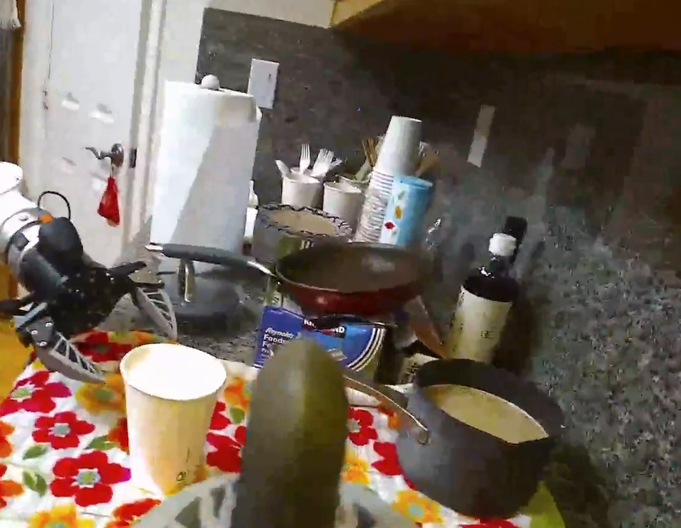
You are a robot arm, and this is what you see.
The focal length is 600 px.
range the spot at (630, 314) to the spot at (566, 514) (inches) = 8.6
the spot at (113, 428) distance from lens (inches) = 21.4
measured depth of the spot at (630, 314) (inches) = 24.7
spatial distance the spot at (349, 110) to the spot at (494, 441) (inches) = 45.7
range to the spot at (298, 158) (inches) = 61.0
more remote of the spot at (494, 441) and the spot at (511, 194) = spot at (511, 194)
